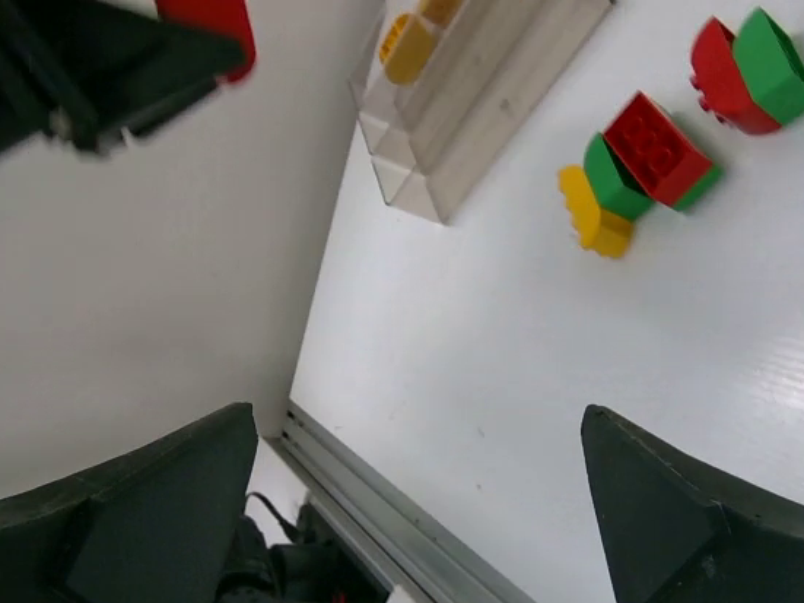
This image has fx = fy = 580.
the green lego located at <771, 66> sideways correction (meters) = right: 0.163
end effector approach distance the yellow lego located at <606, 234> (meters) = 0.194
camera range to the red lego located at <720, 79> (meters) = 0.290
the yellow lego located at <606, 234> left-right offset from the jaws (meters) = right: 0.106
